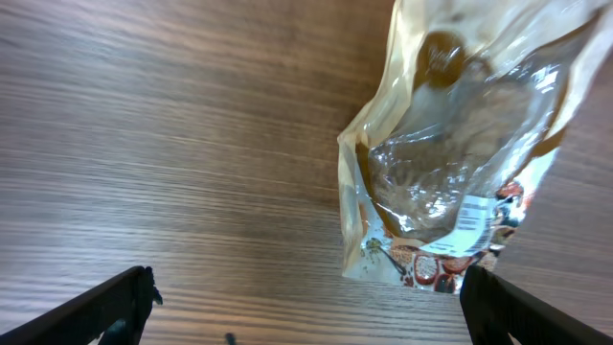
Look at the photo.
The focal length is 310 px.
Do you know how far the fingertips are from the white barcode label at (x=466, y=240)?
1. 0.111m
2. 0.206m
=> 1
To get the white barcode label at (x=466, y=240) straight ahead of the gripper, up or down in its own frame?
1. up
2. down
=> 2
